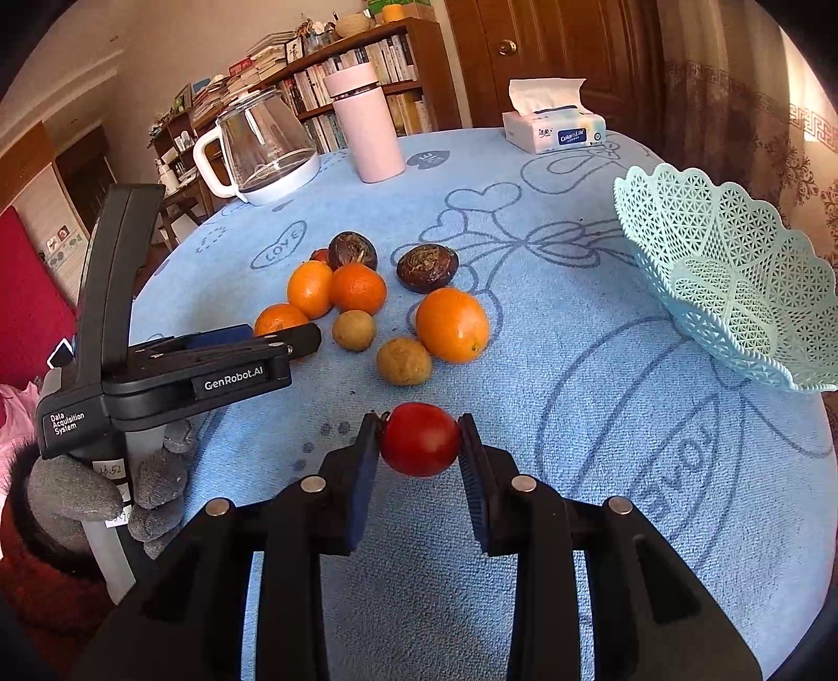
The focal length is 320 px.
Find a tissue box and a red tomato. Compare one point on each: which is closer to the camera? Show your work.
Tissue box: pixel (560, 129), depth ≈ 31.5 cm
Red tomato: pixel (420, 440), depth ≈ 10.3 cm
Compare the depths: 10.3 < 31.5
Closer: red tomato
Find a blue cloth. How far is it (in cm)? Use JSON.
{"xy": [603, 403], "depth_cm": 13.6}
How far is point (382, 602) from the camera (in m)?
0.099
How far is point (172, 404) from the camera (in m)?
0.093
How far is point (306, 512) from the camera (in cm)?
6.5
